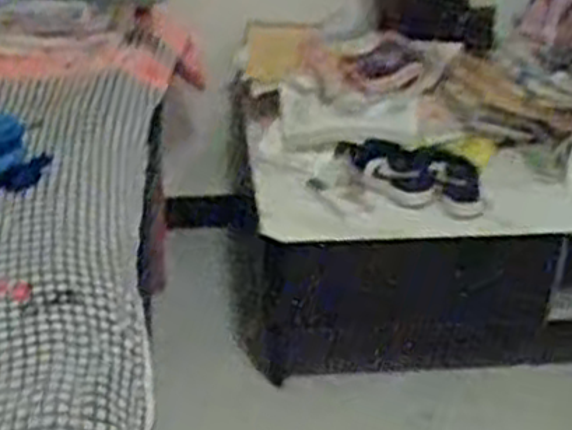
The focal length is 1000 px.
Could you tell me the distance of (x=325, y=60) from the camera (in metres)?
2.232

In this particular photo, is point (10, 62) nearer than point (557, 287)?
Yes

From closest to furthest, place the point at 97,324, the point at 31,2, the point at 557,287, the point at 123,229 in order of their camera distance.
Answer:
the point at 97,324 < the point at 123,229 < the point at 31,2 < the point at 557,287

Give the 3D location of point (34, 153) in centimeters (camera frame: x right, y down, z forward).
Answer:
(-39.9, -9.6, 161.2)

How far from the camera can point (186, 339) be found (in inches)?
94.15

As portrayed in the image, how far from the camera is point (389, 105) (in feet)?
7.365

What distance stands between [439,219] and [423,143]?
0.316 meters

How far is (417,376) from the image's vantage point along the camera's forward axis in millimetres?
2233

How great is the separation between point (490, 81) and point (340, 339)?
66.6 cm

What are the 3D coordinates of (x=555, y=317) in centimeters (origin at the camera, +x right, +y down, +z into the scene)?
(59.5, 22.6, 220.3)

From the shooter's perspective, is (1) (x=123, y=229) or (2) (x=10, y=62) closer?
(1) (x=123, y=229)

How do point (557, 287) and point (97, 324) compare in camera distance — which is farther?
point (557, 287)

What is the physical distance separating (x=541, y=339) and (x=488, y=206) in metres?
0.407

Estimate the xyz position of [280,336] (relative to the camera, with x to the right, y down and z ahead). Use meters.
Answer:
(-0.012, 0.266, 2.176)

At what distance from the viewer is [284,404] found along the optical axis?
225.4 centimetres

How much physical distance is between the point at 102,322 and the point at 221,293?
3.985ft

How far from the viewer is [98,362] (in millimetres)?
1250

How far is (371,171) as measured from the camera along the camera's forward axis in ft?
6.876

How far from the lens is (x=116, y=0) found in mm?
1915

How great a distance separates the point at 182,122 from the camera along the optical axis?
7.637 ft

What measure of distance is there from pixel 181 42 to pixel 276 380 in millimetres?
757

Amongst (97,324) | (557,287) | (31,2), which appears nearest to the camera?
(97,324)

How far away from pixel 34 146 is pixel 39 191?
79 mm
